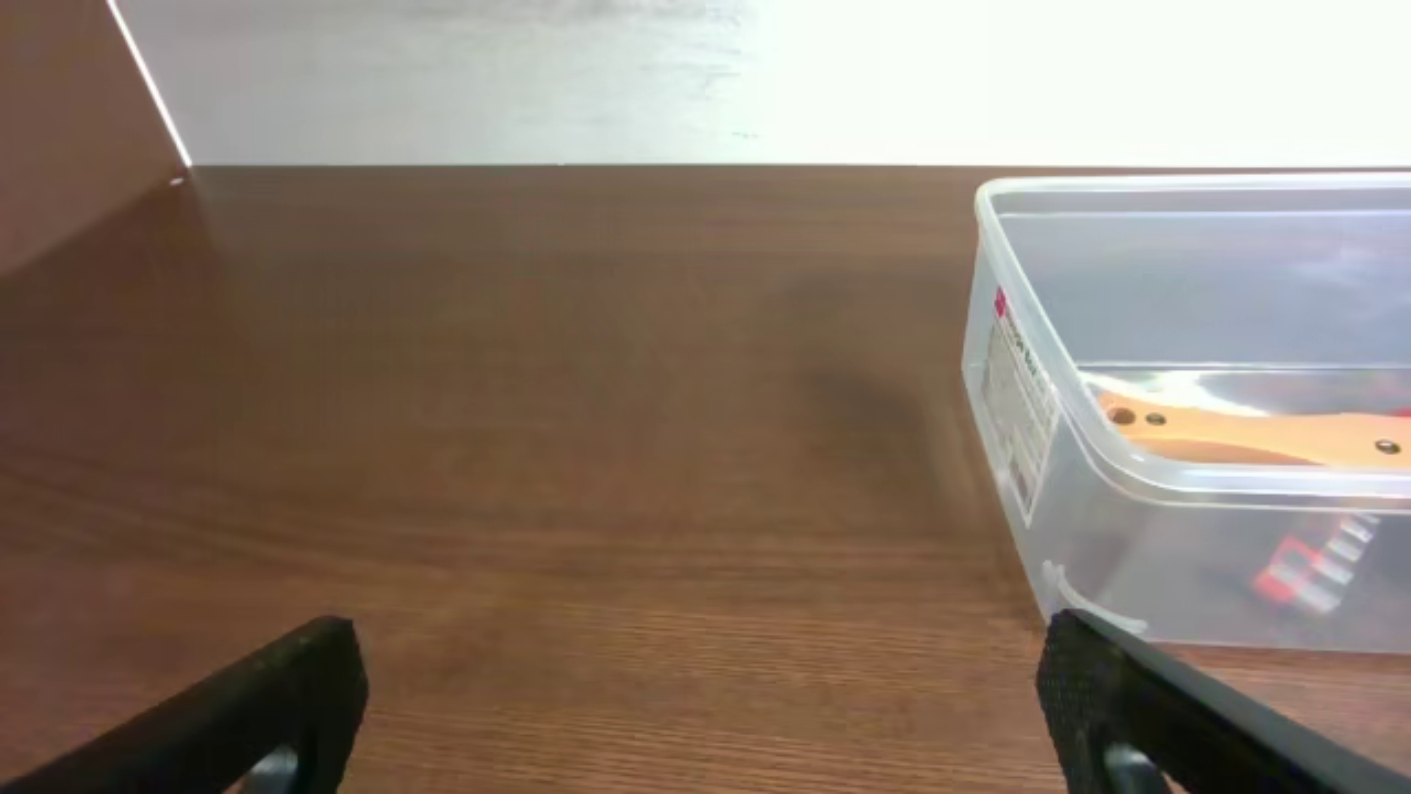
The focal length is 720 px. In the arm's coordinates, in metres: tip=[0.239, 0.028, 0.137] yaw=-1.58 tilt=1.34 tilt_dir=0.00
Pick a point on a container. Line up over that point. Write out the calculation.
Container: at (1182, 294)
Spot straight below the gripper: below the picture
Error right in the picture ≈ 0.224 m
Error up in the picture ≈ 0.244 m
Picture right, in the arm's axes = (cos(yaw), sin(yaw)) = (cos(-1.58), sin(-1.58)) = (-0.009, -1.000)
Picture up, in the arm's axes = (-sin(yaw), cos(yaw)) = (1.000, -0.009)
Move = error right * picture right + error up * picture up = 0.224 * (-0.009, -1.000) + 0.244 * (1.000, -0.009) = (0.242, -0.226) m
Goal = tip + move = (0.239, 0.028) + (0.242, -0.226) = (0.481, -0.198) m
Length of the move = sqrt(0.242^2 + (-0.226)^2) = 0.331 m
Lined up before moving (within 0.02 m)? 0.331 >= 0.02, so no
